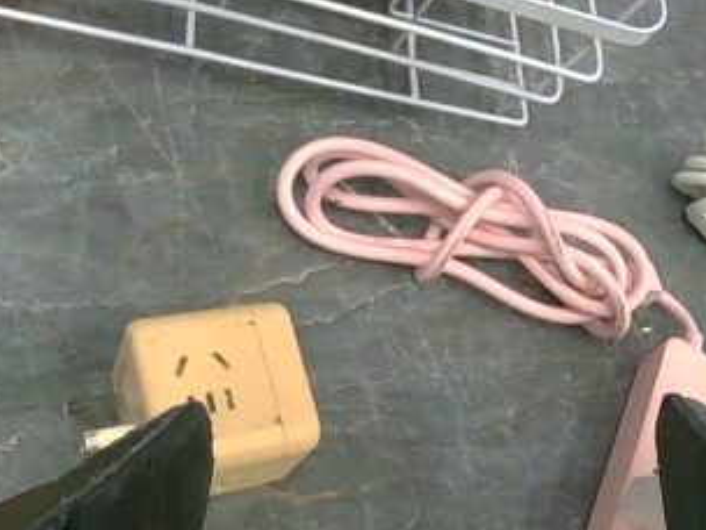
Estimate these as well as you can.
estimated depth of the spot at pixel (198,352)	12 in
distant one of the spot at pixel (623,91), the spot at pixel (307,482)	the spot at pixel (623,91)
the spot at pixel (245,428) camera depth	12 in
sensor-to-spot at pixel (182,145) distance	16 in
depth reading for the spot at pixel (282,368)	13 in
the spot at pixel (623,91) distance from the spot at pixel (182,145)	11 in
